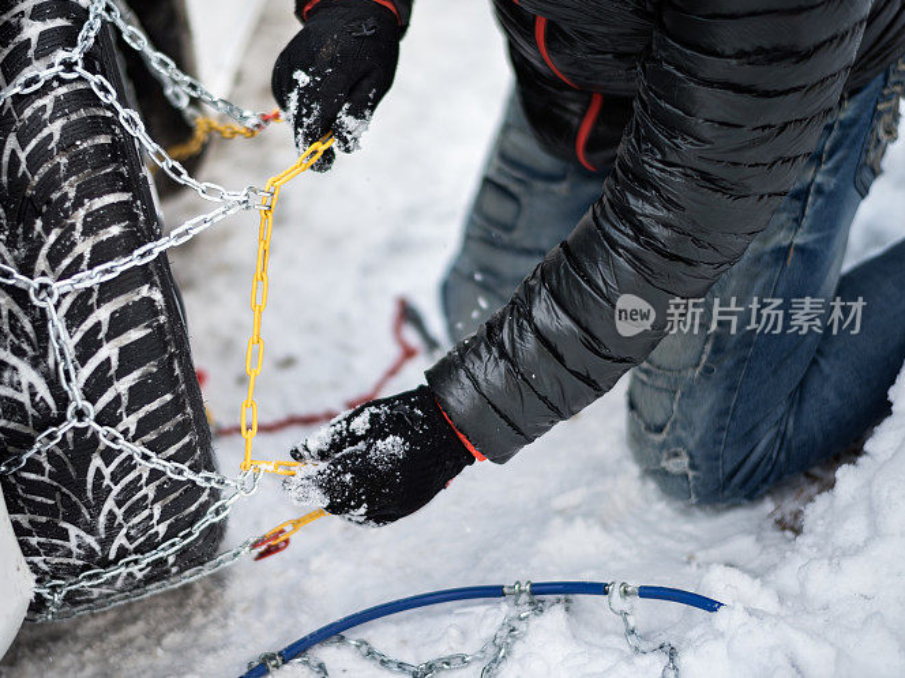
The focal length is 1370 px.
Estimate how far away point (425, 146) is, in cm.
165.6
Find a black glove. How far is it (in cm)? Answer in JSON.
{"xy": [380, 459], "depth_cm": 97.2}
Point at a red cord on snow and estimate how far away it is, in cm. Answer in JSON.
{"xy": [350, 403], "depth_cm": 135.5}
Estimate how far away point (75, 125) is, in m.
0.908
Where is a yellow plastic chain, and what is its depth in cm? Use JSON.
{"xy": [261, 347], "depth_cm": 96.9}
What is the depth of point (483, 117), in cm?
170.1
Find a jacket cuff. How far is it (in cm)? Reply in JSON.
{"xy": [472, 413], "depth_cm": 97.1}
